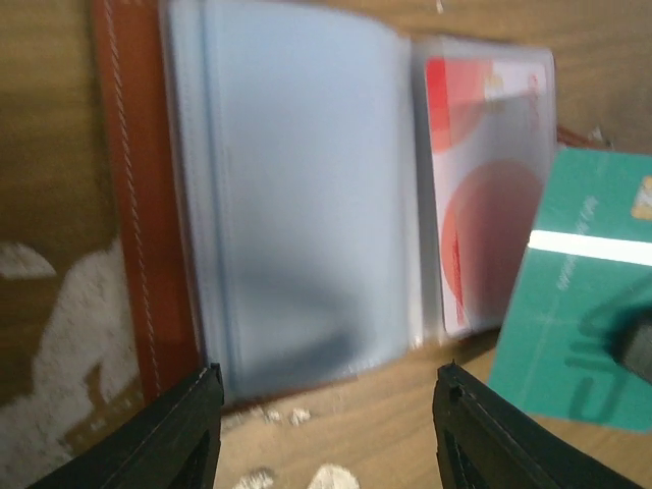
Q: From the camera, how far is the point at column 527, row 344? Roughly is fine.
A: ~123 mm.
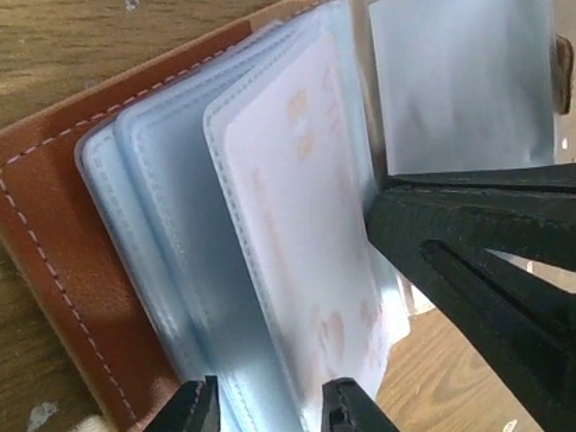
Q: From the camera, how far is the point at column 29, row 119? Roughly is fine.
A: ~78 mm.
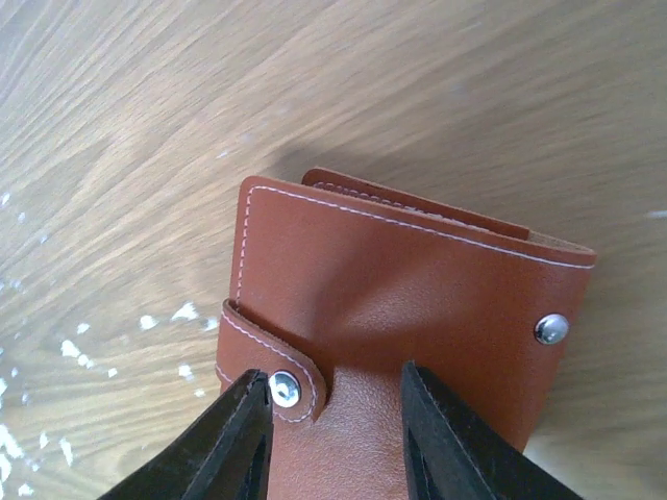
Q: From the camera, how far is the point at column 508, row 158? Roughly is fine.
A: ~87 mm.
